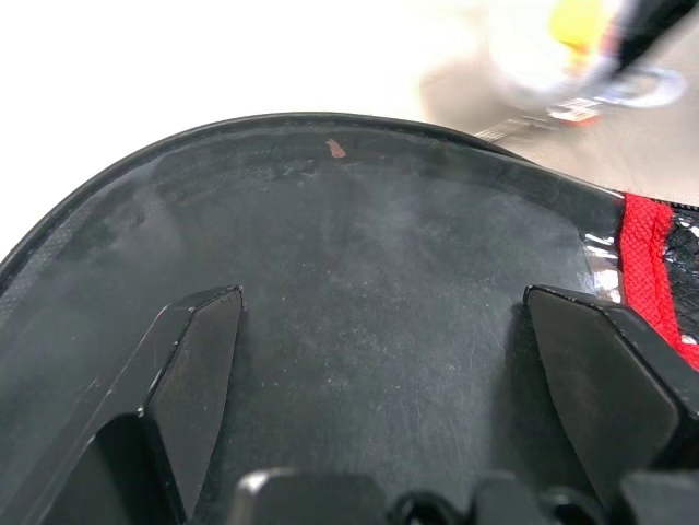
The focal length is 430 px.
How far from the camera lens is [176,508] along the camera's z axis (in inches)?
2.55

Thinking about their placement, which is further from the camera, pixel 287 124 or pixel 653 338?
pixel 287 124

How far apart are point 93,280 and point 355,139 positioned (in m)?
0.09

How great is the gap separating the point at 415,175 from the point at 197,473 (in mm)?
96

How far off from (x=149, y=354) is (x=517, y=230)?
96 mm

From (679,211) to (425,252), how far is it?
69 mm

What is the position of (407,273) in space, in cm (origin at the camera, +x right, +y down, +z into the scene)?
(1.4, 0.2, 11.0)

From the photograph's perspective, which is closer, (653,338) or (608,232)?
(653,338)

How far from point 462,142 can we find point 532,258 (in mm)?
45

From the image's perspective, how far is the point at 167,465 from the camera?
0.200 ft

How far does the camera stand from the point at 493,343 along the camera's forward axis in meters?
0.10

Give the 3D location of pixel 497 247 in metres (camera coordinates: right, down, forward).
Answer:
(0.039, -0.005, 0.115)

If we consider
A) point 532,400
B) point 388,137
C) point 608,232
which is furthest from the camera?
point 388,137

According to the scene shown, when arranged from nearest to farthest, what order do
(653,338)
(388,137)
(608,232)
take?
(653,338)
(608,232)
(388,137)

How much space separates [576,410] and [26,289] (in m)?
0.13

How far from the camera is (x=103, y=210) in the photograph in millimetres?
117

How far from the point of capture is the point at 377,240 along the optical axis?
0.381ft

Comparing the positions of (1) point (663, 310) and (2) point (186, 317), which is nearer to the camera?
(2) point (186, 317)

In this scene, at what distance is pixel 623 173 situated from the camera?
15.6cm

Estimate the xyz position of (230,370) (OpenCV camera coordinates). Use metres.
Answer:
(-0.027, 0.023, 0.096)

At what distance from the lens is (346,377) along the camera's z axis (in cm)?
9.6

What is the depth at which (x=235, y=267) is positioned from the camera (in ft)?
0.37

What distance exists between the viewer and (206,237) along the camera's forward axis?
0.381ft
